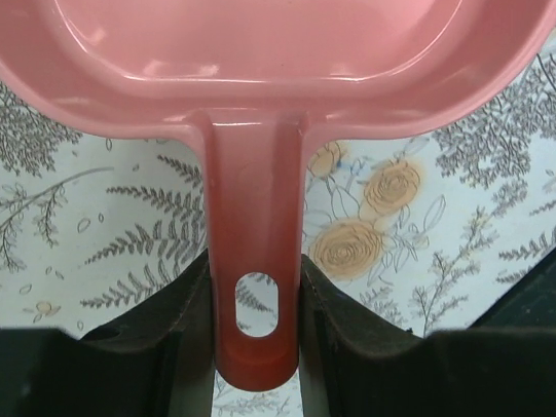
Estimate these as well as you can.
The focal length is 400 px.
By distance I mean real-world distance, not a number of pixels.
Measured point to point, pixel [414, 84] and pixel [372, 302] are 15.2 cm apart.
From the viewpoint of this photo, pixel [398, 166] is 18.9 cm away.
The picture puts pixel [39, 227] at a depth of 17.7 cm.
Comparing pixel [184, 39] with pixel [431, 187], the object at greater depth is pixel [431, 187].
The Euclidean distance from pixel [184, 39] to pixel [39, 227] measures 11.7 cm.
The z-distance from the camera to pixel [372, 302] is 23.6 cm.
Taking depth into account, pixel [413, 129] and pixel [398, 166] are 9.4 cm apart.
